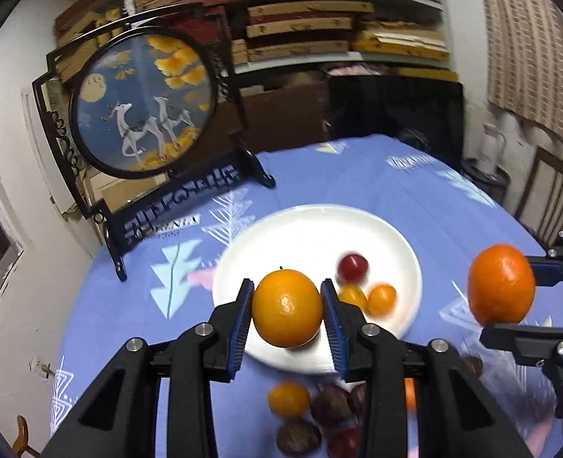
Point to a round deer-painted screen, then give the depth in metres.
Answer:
[143,103], 0.332 metres

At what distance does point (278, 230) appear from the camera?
36.5 centimetres

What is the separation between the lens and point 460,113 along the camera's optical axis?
1048 mm

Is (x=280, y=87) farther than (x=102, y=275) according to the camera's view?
Yes

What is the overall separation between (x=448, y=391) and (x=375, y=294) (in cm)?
19.3

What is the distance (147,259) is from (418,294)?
1.441ft

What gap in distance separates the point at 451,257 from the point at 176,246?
0.465 metres

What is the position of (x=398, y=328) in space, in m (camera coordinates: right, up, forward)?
(0.116, -0.100, 0.197)

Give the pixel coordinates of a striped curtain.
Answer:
(537,54)

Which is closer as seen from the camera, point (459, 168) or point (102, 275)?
point (102, 275)

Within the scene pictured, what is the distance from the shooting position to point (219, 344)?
2.95 inches

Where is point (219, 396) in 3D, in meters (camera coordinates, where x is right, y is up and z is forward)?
(-0.067, -0.178, 0.195)

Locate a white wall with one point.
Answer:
[12, 92]

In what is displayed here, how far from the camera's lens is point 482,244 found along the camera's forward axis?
0.895 feet

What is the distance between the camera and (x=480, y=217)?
31.2 centimetres

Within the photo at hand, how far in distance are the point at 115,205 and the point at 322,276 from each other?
134.5 cm

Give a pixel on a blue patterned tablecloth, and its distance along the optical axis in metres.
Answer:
(328, 176), 0.516 metres

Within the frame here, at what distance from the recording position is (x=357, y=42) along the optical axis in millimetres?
911

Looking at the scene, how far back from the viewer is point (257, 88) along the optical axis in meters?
1.061

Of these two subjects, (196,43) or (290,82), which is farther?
(290,82)

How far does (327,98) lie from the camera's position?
1069 mm
